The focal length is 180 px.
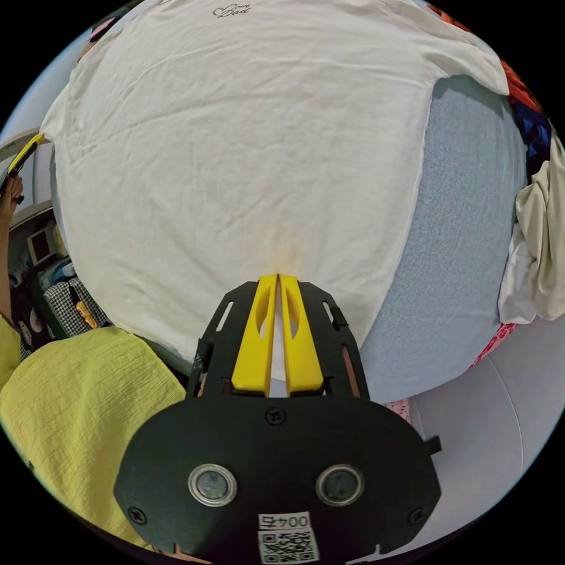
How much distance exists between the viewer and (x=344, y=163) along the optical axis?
129 mm

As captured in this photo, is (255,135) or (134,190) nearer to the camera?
(255,135)

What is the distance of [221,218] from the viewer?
167 millimetres

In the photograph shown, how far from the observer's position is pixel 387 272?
6.68 inches

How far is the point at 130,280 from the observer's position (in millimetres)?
229

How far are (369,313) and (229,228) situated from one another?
188 millimetres

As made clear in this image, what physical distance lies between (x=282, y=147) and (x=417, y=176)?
5.17 inches

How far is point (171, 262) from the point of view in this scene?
7.85 inches

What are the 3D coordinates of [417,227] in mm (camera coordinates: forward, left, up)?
(144, -139, 57)

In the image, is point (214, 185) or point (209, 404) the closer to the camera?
point (209, 404)

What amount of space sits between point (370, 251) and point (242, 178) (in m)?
0.143

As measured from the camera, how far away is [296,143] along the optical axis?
12.6 centimetres

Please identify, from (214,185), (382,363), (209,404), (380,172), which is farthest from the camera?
(382,363)

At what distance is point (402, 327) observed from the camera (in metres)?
0.205

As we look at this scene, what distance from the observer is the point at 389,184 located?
0.424 feet

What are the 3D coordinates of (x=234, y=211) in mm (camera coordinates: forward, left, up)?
(162, 47, 70)

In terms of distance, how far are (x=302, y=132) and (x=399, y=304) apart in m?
0.214

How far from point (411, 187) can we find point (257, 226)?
15.7 centimetres

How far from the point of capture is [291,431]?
0.132 ft

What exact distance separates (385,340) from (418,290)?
8.7 cm

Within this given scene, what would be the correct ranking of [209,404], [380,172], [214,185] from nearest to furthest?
[209,404] → [380,172] → [214,185]

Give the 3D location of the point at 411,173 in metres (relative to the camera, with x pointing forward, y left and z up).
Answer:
(0.120, -0.122, 0.103)

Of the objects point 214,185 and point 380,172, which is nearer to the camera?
point 380,172
